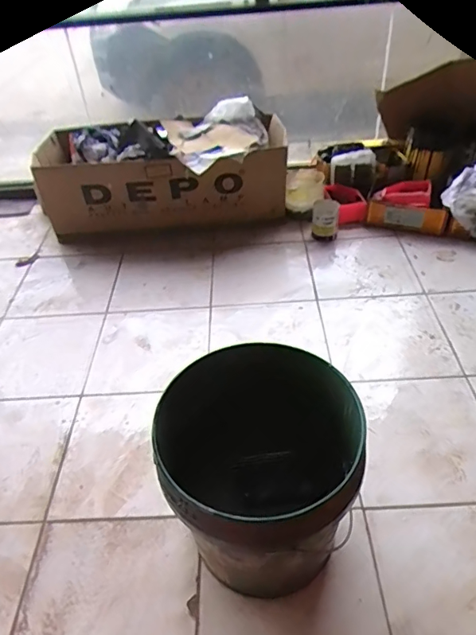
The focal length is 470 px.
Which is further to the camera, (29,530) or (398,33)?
(398,33)

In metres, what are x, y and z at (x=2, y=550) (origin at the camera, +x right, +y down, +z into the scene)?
(-0.434, 0.429, 0.864)

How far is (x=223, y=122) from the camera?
1715mm

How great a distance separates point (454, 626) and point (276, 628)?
0.916 feet

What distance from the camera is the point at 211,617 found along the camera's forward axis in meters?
0.76

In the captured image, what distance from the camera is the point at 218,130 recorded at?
1.68 metres

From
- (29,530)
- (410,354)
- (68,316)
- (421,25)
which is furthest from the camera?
(421,25)

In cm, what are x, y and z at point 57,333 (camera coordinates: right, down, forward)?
(-50.8, 4.4, 131.9)

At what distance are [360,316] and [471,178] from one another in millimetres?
592

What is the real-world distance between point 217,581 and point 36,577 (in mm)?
321

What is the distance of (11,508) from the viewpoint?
927mm

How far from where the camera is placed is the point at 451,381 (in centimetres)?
107.7

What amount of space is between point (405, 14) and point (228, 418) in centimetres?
151.2

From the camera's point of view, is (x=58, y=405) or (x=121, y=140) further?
(x=121, y=140)

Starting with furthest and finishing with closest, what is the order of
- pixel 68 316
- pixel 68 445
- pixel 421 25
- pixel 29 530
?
1. pixel 421 25
2. pixel 68 316
3. pixel 68 445
4. pixel 29 530

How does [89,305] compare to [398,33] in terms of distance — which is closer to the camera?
[89,305]

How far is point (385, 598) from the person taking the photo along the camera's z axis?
30.03 inches

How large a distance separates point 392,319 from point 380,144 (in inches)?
32.49

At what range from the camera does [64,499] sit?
36.23 inches

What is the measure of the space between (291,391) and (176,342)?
0.57 m

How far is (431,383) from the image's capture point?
3.544ft

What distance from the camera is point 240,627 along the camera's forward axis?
75.3cm

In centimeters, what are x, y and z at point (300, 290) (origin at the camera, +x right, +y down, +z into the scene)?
(18.2, -7.8, 136.6)
